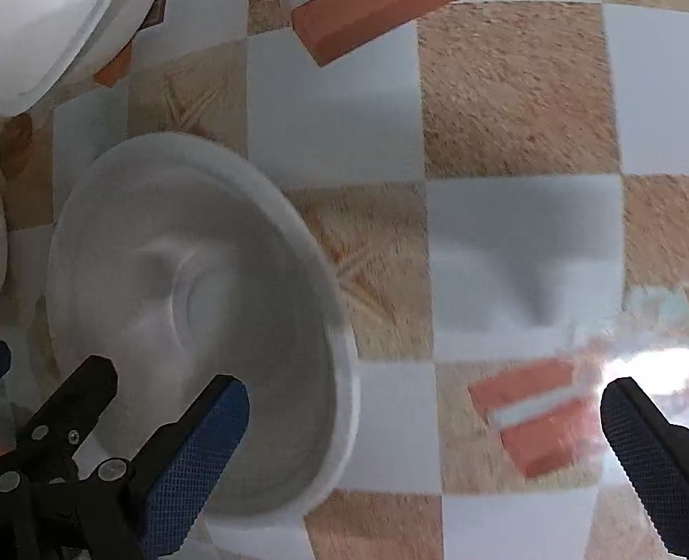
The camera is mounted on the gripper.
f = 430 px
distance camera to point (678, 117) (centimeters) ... 11
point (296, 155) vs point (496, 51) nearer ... point (496, 51)
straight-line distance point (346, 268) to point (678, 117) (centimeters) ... 14
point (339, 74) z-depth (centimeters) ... 15
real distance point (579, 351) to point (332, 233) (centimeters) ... 10
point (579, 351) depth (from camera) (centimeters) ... 14
